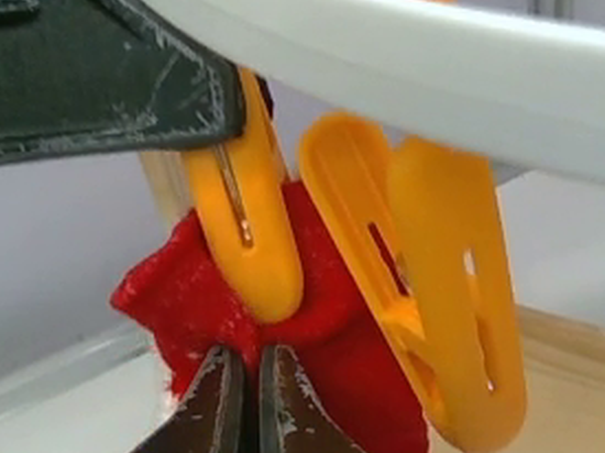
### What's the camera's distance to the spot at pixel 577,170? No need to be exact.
approx. 10 cm

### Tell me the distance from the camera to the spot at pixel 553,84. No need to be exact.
approx. 9 cm

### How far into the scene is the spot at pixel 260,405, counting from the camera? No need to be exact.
approx. 11 cm

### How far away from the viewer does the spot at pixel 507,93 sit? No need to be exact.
approx. 10 cm

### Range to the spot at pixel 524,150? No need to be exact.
approx. 10 cm

